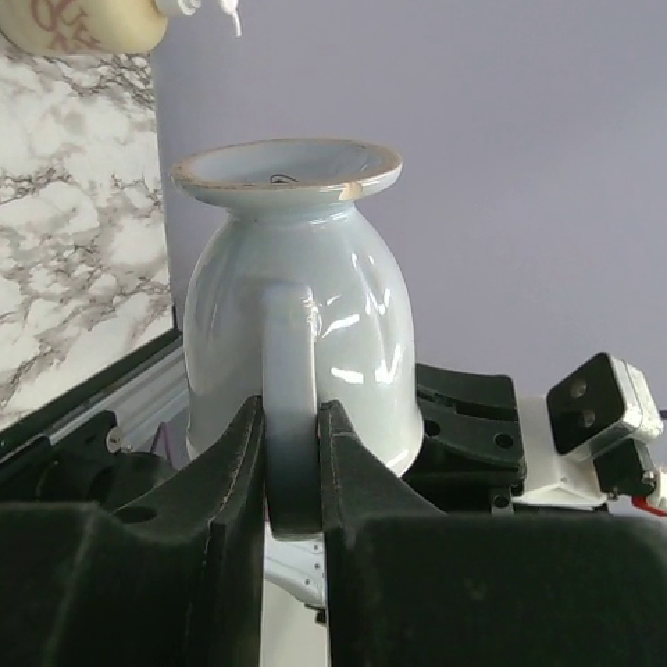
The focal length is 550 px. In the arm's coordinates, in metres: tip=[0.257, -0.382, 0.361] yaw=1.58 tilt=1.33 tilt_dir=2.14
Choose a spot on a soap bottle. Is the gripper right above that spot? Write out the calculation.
Soap bottle: pixel (40, 27)
Where the gripper would land: (221, 398)
Gap right in the picture ≈ 0.258 m (as if seen from straight overhead; perspective puts the point's pixel left of the landing spot)
Gap up in the picture ≈ 0.157 m
Picture right, in the arm's axes = (cos(yaw), sin(yaw)) = (cos(1.58), sin(1.58)) = (-0.009, 1.000)
Picture up, in the arm's axes = (-sin(yaw), cos(yaw)) = (-1.000, -0.009)
Move = gap right · picture right + gap up · picture up = 0.258 · (-0.009, 1.000) + 0.157 · (-1.000, -0.009) = (-0.159, 0.257) m
New position = tip + move = (0.257, -0.382) + (-0.159, 0.257) = (0.098, -0.125) m
Distance to move = √((-0.159)² + 0.257²) = 0.302 m
Lined up (within 0.02 m)? 0.302 ≥ 0.02, so no
